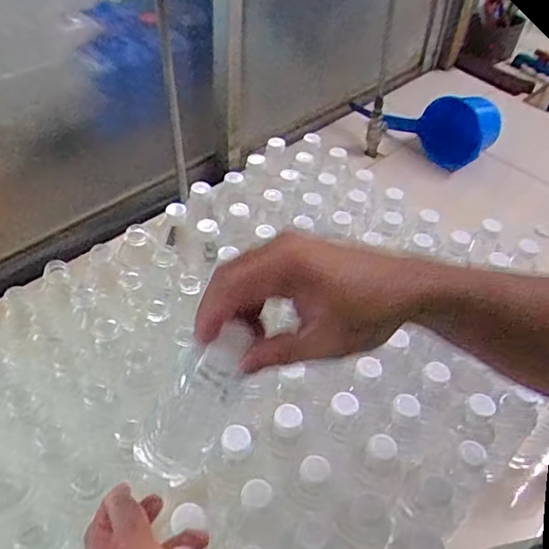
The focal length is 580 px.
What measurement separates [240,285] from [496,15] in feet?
4.669

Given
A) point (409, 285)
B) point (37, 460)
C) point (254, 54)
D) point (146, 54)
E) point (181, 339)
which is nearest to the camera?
point (409, 285)

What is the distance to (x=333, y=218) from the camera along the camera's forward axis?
2.557ft

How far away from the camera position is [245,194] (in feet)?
2.650

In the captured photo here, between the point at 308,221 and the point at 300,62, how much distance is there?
52.6 cm

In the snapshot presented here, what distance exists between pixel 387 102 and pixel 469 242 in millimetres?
671

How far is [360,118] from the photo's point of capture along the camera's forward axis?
1173mm

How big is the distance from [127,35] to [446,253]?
1.734 metres

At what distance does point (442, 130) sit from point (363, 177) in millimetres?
369

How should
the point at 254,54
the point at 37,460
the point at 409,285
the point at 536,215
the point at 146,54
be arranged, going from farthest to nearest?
the point at 146,54 → the point at 536,215 → the point at 254,54 → the point at 37,460 → the point at 409,285

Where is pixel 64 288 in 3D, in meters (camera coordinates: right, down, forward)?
(-0.239, 0.016, 0.660)

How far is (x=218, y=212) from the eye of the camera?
775mm

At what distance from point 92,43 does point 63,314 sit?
5.413ft

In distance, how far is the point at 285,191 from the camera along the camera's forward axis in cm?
81.5

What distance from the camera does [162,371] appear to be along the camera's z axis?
59.9 centimetres

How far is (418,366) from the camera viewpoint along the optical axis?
63.2cm

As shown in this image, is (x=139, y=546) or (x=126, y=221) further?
(x=126, y=221)

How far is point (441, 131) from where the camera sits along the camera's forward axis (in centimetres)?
111.6

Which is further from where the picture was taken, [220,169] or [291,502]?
[220,169]

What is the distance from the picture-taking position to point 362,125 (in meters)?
1.187

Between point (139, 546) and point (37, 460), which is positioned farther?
point (37, 460)

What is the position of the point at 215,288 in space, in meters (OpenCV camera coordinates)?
(-0.036, 0.008, 0.353)

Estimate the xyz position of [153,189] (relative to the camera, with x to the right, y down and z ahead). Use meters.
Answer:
(-0.209, -0.147, 0.997)
